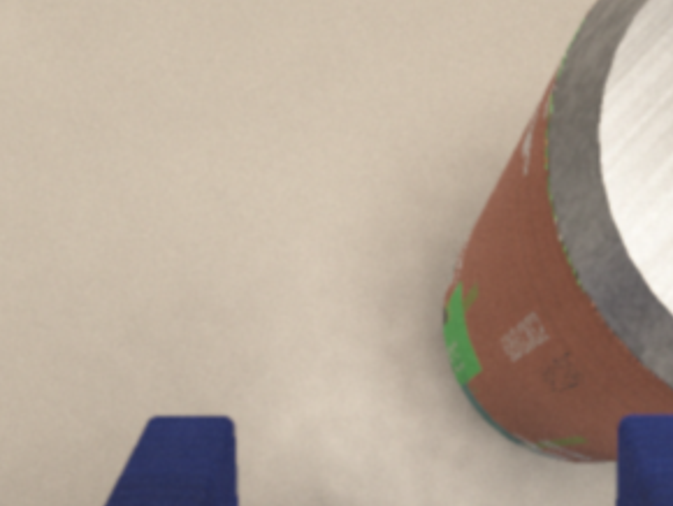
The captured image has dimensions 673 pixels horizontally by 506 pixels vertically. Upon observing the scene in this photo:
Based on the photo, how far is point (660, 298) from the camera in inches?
4.21

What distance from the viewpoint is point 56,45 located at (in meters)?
0.25

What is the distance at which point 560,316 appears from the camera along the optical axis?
0.13 meters

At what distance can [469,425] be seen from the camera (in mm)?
238

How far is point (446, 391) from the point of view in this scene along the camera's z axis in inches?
9.41

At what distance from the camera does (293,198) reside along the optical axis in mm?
246
